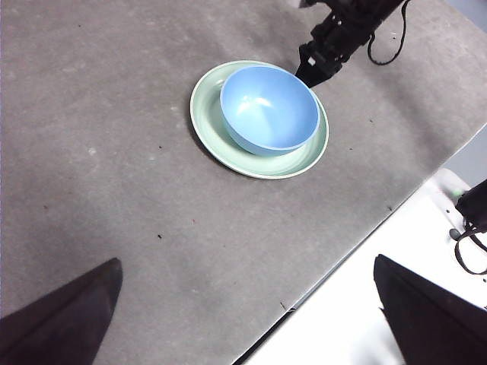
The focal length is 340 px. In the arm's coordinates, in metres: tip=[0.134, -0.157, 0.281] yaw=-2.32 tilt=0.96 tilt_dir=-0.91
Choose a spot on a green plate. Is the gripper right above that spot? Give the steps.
Green plate: at (207, 115)
Spot straight below the gripper: (189, 360)
Offset right in the picture ≈ -0.006 m, ignoring height (the point only appears right of the landing spot because of the viewpoint)
Offset up in the picture ≈ 0.302 m
Picture right, in the arm's axes = (cos(yaw), sin(yaw)) = (cos(-2.32), sin(-2.32)) = (-0.681, -0.732)
Picture up, in the arm's axes = (-sin(yaw), cos(yaw)) = (0.732, -0.681)
Move = offset right × picture right + offset up × picture up = -0.006 × (-0.681, -0.732) + 0.302 × (0.732, -0.681) = (0.225, -0.201) m
New position = tip + move = (0.134, -0.157) + (0.225, -0.201) = (0.359, -0.358) m
Length of the move = √(0.225² + (-0.201)²) = 0.302 m
Lined up (within 0.02 m)? 0.302 ≥ 0.02, so no
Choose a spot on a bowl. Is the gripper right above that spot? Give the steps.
Bowl: at (271, 110)
Spot straight below the gripper: (189, 360)
Offset right in the picture ≈ 0.087 m
Offset up in the picture ≈ 0.331 m
Picture right, in the arm's axes = (cos(yaw), sin(yaw)) = (cos(-2.32), sin(-2.32)) = (-0.681, -0.732)
Picture up, in the arm's axes = (-sin(yaw), cos(yaw)) = (0.732, -0.681)
Move = offset right × picture right + offset up × picture up = 0.087 × (-0.681, -0.732) + 0.331 × (0.732, -0.681) = (0.183, -0.289) m
New position = tip + move = (0.134, -0.157) + (0.183, -0.289) = (0.317, -0.446) m
Length of the move = √(0.183² + (-0.289)²) = 0.342 m
Lined up (within 0.02 m)? 0.342 ≥ 0.02, so no
